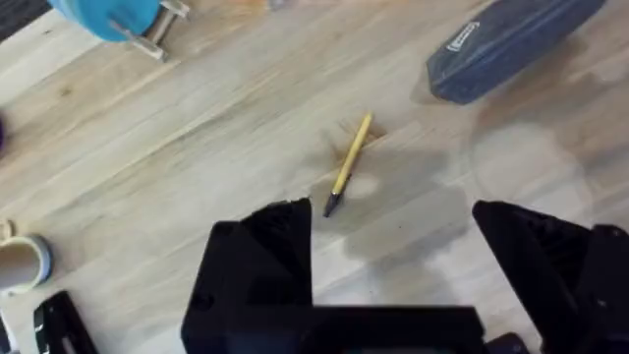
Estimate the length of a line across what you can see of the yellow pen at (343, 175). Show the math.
Actual size ≈ 14.3 cm
Endpoints: (327, 216), (369, 113)
Size in the image = √((369 − 327)² + (216 − 113)²) = 111 px
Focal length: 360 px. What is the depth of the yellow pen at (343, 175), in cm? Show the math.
Depth = focal length × actual size / size in the image = 360 × 14.3 / 111 = 46.4 cm
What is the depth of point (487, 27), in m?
0.37
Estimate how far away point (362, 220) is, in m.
0.46
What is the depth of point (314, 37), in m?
0.48
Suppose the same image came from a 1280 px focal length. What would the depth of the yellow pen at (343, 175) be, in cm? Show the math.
Depth = focal length × actual size / size in the image = 1280 × 14.3 / 111 = 164.9 cm
